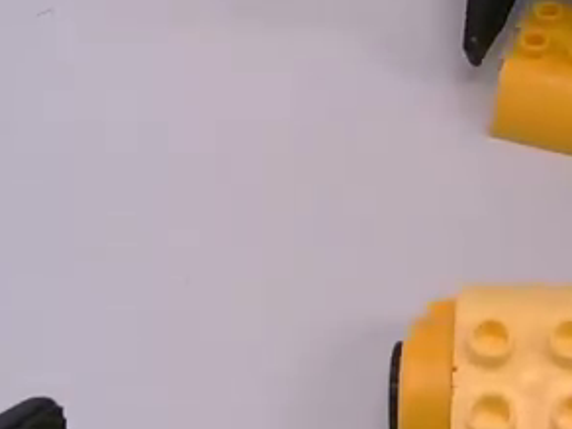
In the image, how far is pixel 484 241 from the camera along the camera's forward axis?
217 mm

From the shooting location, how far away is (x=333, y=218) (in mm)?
234

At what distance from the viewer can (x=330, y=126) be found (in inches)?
10.23

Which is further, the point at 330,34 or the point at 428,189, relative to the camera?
the point at 330,34

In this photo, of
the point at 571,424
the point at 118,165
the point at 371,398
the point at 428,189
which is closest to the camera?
the point at 571,424

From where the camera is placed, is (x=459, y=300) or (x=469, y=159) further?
(x=469, y=159)

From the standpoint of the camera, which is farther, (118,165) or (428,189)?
(118,165)

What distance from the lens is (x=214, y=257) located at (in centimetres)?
23.5

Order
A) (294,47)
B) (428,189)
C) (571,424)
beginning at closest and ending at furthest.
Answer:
(571,424) < (428,189) < (294,47)

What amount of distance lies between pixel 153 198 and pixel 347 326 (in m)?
0.08

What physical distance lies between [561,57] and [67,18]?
205 mm

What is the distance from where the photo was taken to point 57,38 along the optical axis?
0.32 m

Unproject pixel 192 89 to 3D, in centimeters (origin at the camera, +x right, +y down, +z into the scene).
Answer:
(-3.3, -4.6, 28.6)

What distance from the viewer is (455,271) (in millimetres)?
213

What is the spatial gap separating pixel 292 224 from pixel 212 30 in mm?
108

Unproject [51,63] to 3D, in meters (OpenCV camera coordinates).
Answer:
(-0.088, -0.058, 0.312)

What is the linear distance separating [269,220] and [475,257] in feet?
0.21

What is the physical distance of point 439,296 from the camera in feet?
0.69

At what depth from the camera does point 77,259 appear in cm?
24.5

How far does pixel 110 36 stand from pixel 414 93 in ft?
0.42

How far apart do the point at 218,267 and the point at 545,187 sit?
0.330ft

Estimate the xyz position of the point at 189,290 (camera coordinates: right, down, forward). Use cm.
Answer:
(-2.7, 2.1, 22.9)

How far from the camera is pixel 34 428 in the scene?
0.314 ft
